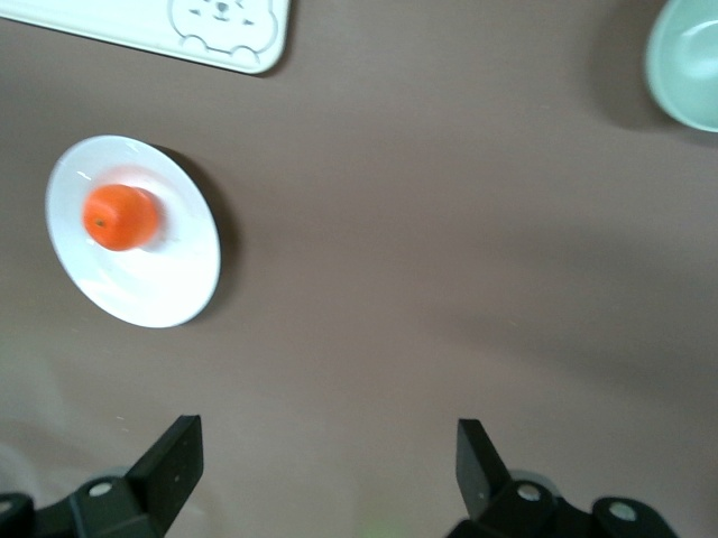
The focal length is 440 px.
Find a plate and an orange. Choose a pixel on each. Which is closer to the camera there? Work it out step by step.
Plate: at (155, 285), depth ~ 54.1 cm
Orange: at (120, 218), depth ~ 46.2 cm
Depths: 46.2 < 54.1
Closer: orange
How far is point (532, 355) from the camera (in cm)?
46.6
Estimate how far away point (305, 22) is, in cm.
40.9
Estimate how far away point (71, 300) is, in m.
0.596
